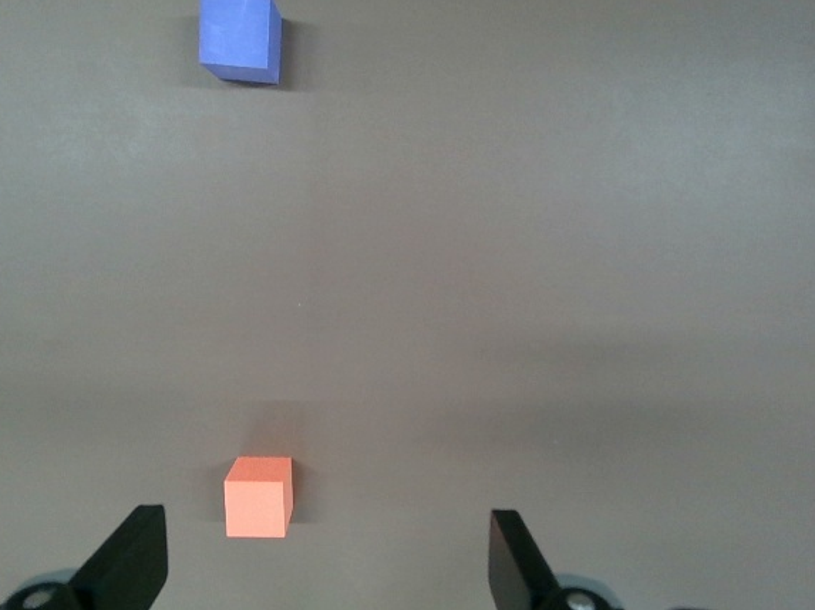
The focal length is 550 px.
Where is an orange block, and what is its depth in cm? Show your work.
Location: (258, 496)
Edge pixels: (258, 457), (258, 538)
Span in pixels = 538 - 457 = 81 px
True span ≈ 8.3 cm
Depth = focal length × true span / span in pixels = 550 × 8.3 / 81 = 56.4 cm
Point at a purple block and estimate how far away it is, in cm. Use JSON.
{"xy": [241, 37], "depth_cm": 46.7}
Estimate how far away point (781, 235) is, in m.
0.560
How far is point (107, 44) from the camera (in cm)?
52.2
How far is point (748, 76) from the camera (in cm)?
53.0
